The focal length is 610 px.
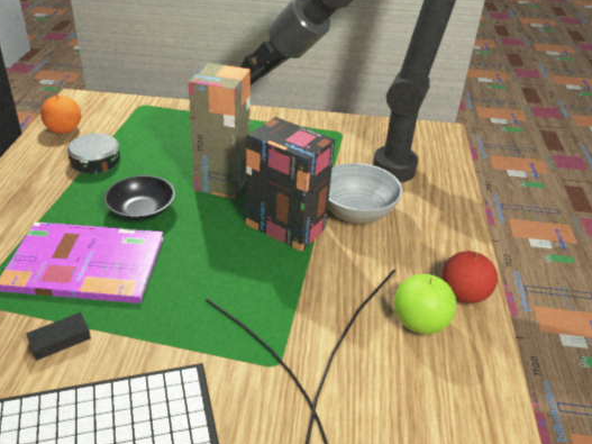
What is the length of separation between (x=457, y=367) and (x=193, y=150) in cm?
49.0

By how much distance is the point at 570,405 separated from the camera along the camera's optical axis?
1431mm

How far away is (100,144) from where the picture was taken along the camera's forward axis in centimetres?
101.1

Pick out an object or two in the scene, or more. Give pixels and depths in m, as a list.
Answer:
- book (82,262): 0.817 m
- bowl (139,197): 0.952 m
- box (219,128): 0.894 m

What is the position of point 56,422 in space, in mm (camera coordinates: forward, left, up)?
(626, 250, -208)

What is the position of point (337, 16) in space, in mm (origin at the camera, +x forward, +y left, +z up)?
(1222, -84, 416)

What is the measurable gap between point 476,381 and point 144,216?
0.498m

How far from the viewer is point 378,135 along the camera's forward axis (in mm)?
1150

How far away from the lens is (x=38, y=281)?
784mm

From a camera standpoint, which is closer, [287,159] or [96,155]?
[287,159]

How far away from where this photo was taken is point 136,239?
86.0cm

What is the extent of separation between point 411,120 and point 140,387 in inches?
22.85

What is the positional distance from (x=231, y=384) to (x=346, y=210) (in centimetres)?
31.6

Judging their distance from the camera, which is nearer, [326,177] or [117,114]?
[326,177]

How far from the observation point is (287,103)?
135.5 cm

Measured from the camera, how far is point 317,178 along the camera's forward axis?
0.825m

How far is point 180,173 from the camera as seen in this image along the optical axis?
101.7 centimetres

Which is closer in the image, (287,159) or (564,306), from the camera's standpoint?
(287,159)
